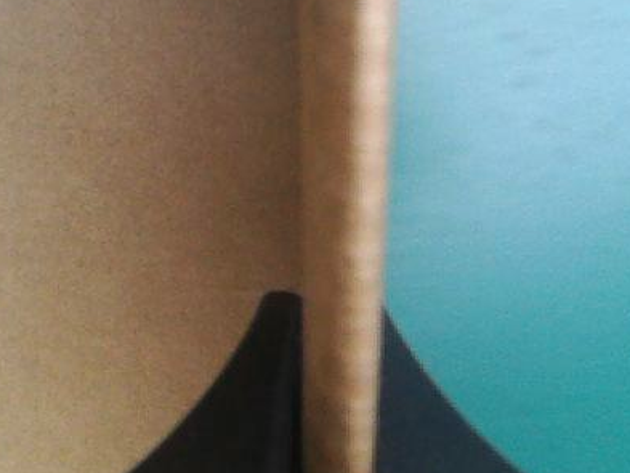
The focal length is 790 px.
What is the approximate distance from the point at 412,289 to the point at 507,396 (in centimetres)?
4.1

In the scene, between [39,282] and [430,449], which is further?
[39,282]

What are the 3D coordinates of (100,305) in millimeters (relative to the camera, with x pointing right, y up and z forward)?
(-49, -15, 183)

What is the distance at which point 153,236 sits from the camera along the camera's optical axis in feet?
0.571

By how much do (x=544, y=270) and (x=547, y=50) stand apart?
0.058 m

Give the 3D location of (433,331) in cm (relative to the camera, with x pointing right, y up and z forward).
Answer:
(3.1, -2.5, 21.4)

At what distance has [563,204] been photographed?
0.674 feet

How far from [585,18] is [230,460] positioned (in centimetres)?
15.3

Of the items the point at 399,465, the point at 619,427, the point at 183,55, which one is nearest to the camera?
the point at 399,465

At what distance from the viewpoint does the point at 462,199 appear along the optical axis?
203 mm

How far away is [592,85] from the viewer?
195 millimetres

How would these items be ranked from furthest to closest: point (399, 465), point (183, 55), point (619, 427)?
1. point (619, 427)
2. point (183, 55)
3. point (399, 465)

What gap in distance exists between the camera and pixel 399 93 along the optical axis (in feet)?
0.634

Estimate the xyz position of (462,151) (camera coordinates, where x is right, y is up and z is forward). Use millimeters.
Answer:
(37, 21, 199)

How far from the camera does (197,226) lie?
17.3 cm

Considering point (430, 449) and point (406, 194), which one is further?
point (406, 194)

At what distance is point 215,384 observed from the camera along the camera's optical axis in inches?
3.68

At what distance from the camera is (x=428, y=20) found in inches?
7.40

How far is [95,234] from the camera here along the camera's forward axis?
174 mm

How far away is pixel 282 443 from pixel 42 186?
0.107 meters

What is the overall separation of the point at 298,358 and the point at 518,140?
0.391 feet

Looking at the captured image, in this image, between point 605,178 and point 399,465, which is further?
point 605,178

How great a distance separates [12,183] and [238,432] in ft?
0.348
